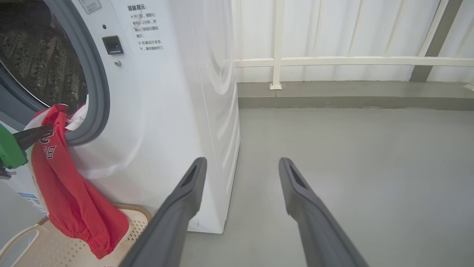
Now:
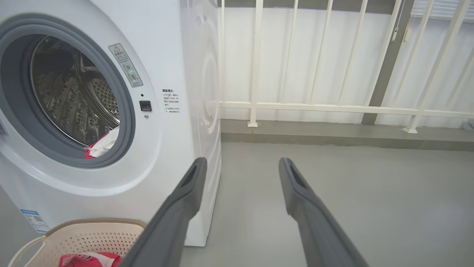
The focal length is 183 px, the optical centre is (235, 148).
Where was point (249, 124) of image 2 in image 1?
[271, 87]
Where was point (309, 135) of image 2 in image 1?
[345, 96]
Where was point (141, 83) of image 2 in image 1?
[99, 5]
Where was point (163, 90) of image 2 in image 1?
[129, 8]
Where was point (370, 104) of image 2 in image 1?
[427, 53]
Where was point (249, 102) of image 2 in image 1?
[271, 58]
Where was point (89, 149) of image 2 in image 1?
[66, 121]
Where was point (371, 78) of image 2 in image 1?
[429, 19]
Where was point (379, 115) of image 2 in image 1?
[433, 69]
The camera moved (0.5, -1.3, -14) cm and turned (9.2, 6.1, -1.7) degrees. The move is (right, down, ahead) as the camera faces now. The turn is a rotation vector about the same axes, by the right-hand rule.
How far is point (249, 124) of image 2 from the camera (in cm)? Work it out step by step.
Match in image 1: (271, 87)
Lens distortion: small
With the camera's turn undone = (271, 87) rotated by (-9.2, -6.1, 1.7) degrees = (251, 120)
Parallax in y = 120 - 124 = -4 px, too small to triangulate
Depth ≈ 126.2 cm
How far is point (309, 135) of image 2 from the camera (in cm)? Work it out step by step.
Match in image 1: (345, 96)
Lens distortion: small
With the camera's turn undone = (345, 96) rotated by (-9.2, -6.1, 1.7) degrees = (318, 131)
Parallax in x = 318 - 309 = 9 px, too small to triangulate
Depth ≈ 117.2 cm
